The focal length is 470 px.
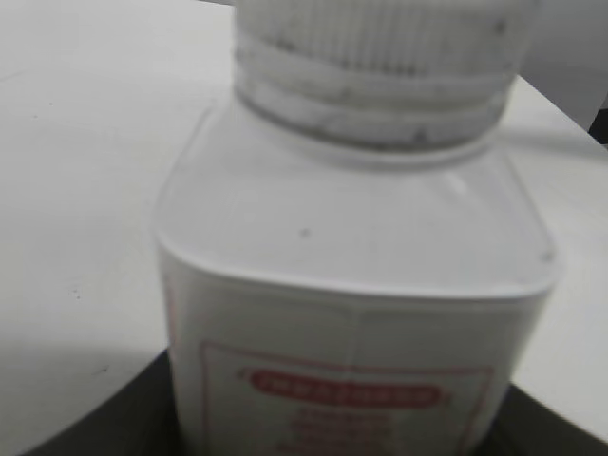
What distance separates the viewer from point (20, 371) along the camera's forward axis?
12.7 centimetres

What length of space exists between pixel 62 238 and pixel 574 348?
19.0cm

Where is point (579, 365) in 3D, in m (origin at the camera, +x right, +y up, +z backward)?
(0.094, -0.052, -0.161)

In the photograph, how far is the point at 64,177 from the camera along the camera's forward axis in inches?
8.33

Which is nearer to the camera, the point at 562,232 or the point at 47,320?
the point at 47,320

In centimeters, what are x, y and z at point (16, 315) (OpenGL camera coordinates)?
(-8.8, -3.1, -14.4)

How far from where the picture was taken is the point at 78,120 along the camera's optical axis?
0.261 meters

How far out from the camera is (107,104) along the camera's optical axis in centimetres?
28.4

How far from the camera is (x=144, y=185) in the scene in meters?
0.216

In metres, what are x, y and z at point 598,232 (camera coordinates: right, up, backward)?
(0.149, -0.010, -0.239)

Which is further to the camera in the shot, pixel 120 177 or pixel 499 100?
pixel 499 100

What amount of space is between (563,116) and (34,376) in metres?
0.412

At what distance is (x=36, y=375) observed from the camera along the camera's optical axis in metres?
0.128

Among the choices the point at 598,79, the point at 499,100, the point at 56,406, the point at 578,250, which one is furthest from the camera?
the point at 598,79

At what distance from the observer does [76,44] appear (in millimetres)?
371

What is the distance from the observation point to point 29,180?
0.206 metres

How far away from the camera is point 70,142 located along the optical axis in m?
0.240

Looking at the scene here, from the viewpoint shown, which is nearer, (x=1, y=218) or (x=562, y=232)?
(x=1, y=218)

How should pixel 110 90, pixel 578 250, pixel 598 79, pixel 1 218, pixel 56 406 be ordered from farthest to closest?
pixel 598 79, pixel 110 90, pixel 578 250, pixel 1 218, pixel 56 406

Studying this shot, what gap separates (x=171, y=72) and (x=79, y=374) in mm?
267

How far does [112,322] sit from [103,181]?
8.8 centimetres

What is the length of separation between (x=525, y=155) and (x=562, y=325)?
166mm
